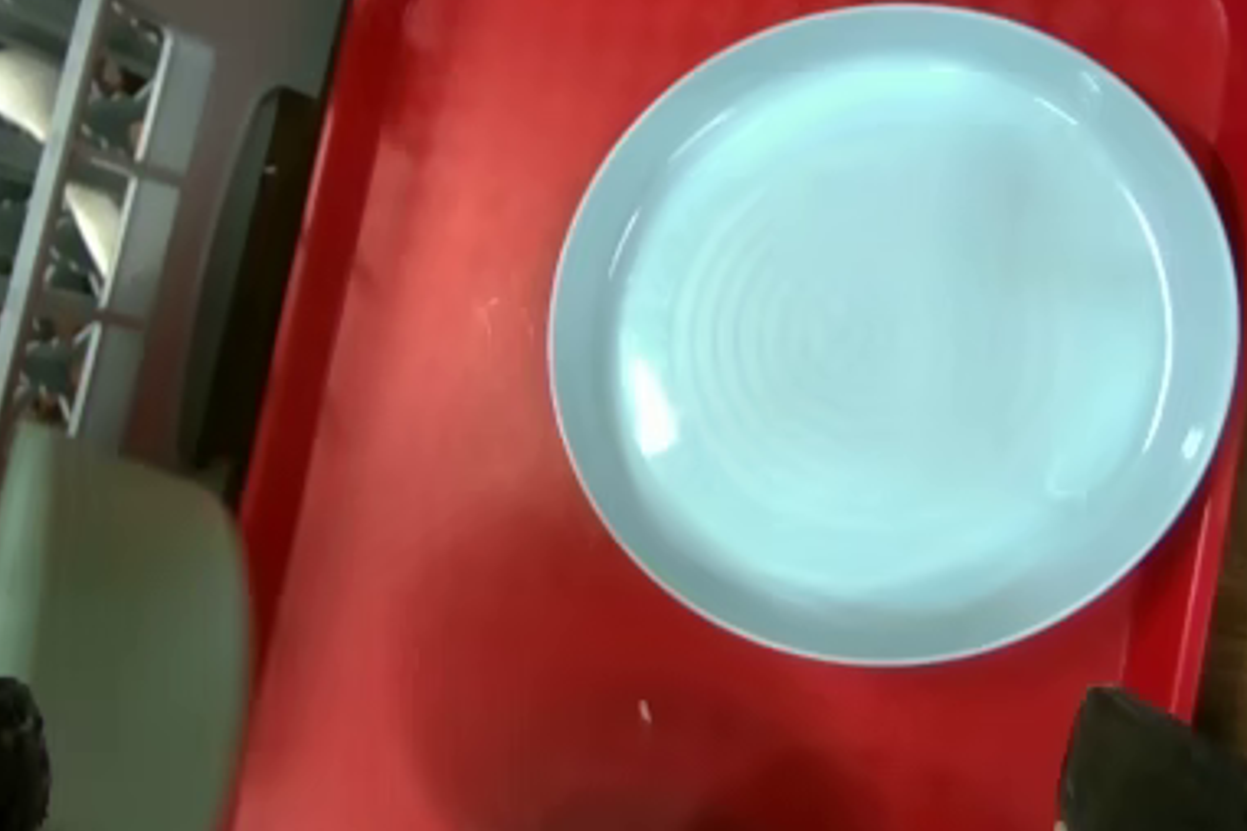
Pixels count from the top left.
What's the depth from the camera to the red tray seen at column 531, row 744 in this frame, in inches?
It's 13.3 in away.
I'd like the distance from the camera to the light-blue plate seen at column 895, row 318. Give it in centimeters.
The depth is 30.7 cm.
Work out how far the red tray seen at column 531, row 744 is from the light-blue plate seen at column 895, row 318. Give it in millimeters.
I'd say 174 mm.
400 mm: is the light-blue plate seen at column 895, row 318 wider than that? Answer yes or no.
No.
